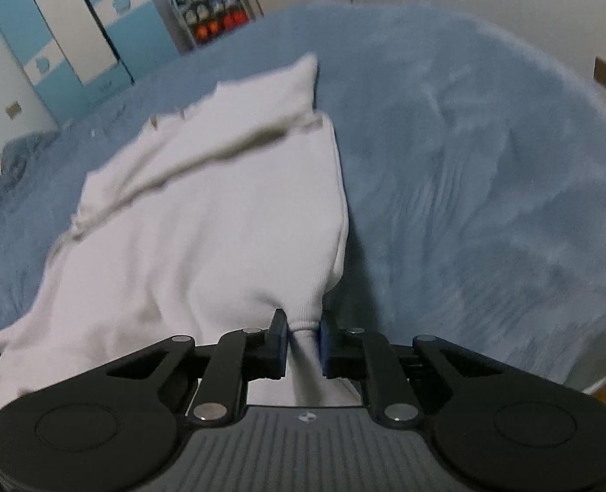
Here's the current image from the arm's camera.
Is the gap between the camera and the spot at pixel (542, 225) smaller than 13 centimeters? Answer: Nope.
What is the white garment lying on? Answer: The white garment is lying on a blue bedspread.
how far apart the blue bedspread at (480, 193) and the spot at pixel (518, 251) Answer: 6.2 centimeters.
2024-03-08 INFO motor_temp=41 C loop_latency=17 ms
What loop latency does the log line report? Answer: The log line reports a loop latency of 17 ms.
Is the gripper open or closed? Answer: The gripper is nearly closed, with only a small gap between its fingers.
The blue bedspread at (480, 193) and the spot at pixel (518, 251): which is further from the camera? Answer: The blue bedspread at (480, 193).
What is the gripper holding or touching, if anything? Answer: part of a white garment
